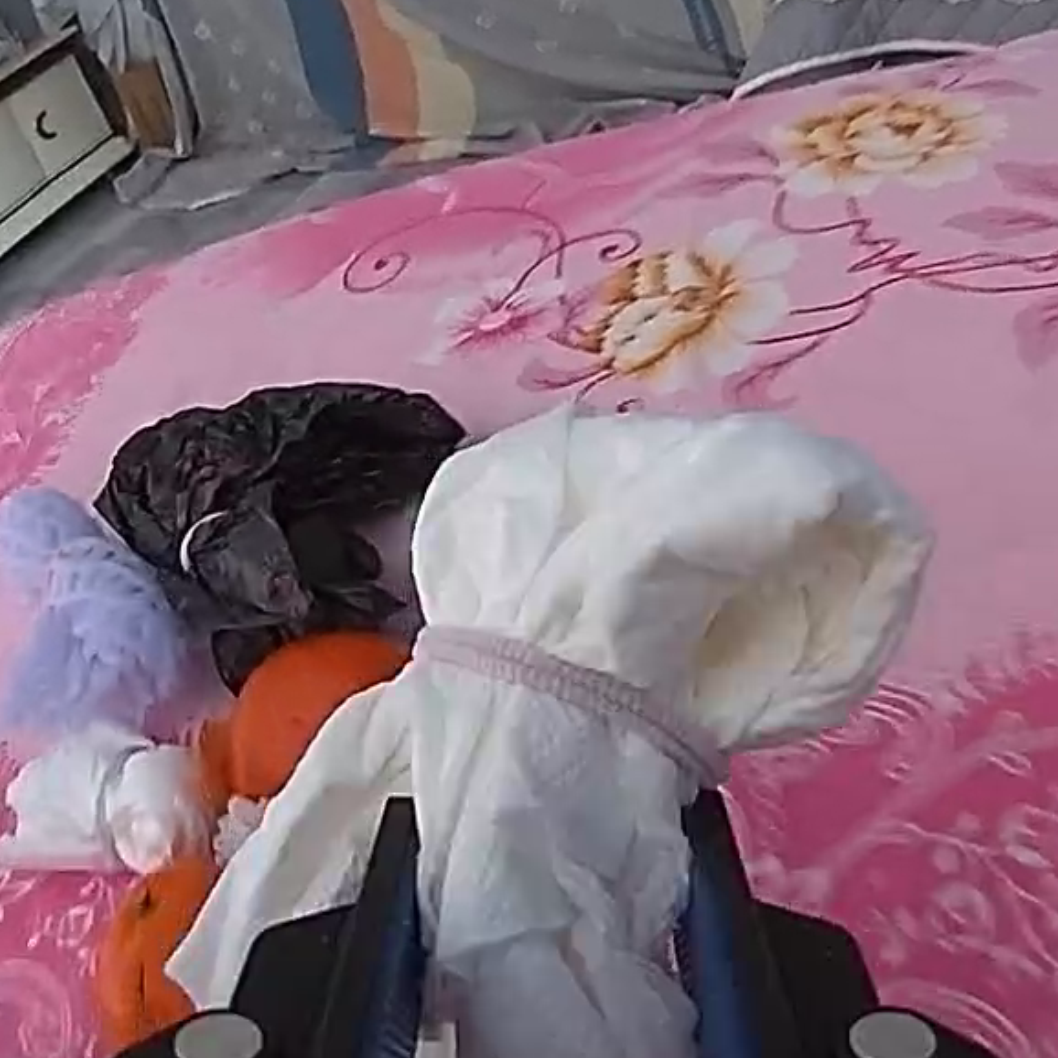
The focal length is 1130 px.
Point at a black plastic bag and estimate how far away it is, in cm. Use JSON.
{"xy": [246, 502], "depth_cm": 31.2}
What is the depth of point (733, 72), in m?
1.840
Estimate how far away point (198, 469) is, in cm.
35.4
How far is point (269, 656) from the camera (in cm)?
29.4
